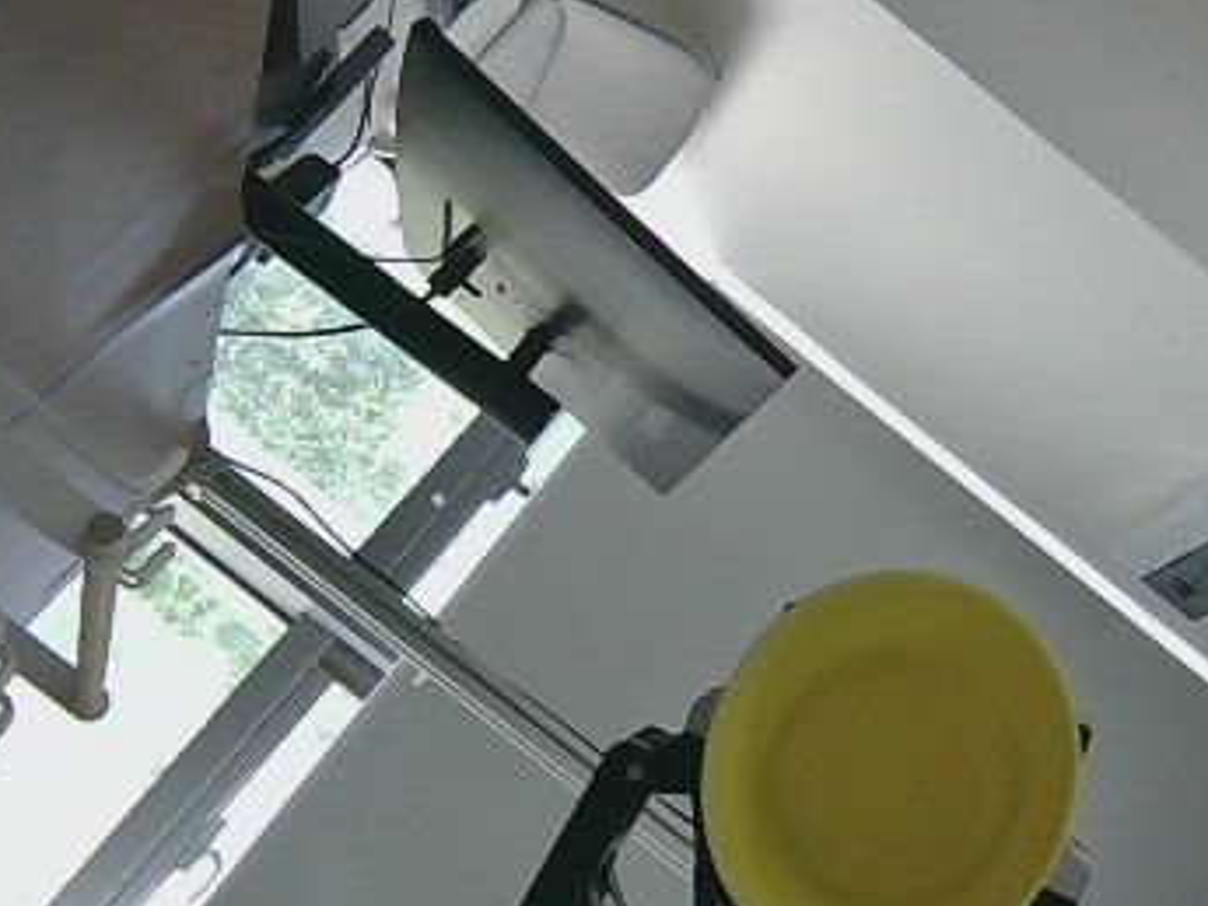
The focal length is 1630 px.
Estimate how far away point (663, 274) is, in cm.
100.1
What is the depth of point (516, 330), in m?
1.304
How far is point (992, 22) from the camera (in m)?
2.312
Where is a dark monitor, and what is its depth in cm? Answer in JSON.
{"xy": [579, 288], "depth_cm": 111.0}
